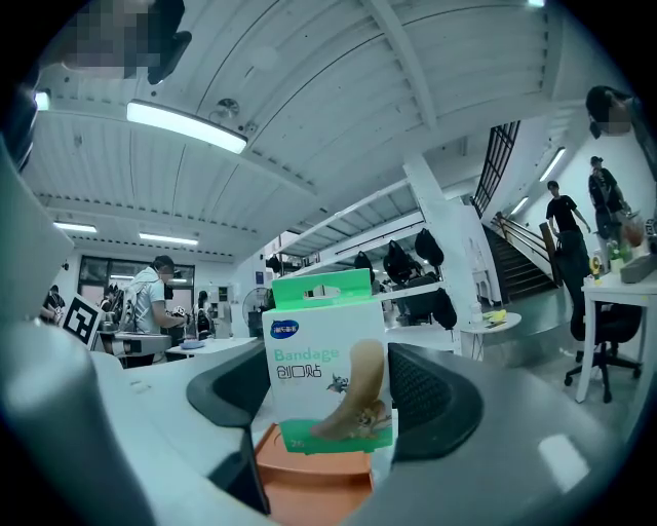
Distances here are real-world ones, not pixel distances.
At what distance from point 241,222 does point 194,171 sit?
1.521 m

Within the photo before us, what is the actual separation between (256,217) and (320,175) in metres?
1.589

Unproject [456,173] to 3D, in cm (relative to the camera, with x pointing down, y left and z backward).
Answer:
(-377.2, -524.4, -463.9)

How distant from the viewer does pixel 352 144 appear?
1.711m

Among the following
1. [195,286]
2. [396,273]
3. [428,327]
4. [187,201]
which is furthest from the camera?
[195,286]

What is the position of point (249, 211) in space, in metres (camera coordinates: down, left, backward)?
(-1.049, 1.458, -2.693)

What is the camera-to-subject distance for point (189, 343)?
1.106 metres

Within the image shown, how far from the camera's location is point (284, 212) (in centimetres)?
295.8

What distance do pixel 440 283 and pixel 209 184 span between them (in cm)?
295.3

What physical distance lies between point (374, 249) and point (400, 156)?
1.416m

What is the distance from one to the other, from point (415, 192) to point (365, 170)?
3.749 ft

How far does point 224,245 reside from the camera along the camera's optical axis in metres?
3.800

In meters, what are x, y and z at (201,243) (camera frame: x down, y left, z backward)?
(-0.590, 3.303, -3.445)

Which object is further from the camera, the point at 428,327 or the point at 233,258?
the point at 233,258

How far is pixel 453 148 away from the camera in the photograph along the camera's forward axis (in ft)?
12.559

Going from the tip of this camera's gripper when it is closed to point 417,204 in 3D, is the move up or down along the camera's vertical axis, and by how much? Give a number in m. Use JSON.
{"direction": "up", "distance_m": 0.704}

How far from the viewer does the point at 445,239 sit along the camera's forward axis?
1.167 meters

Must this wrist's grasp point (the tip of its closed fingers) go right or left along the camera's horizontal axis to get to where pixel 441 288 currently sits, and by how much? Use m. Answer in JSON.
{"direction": "right", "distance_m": 0.760}

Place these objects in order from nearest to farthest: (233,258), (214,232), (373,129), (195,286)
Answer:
(373,129) → (214,232) → (195,286) → (233,258)

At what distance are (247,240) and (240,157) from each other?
7.781ft

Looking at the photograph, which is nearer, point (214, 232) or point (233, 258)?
point (214, 232)

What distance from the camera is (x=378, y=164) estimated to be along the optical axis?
5.969 ft

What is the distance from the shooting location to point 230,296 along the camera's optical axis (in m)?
4.057

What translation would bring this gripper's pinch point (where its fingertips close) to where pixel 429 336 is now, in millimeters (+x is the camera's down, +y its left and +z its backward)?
(513, -836, -950)

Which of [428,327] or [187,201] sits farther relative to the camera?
[187,201]

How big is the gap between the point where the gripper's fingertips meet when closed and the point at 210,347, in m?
1.597

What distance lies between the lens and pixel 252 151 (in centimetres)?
154.3
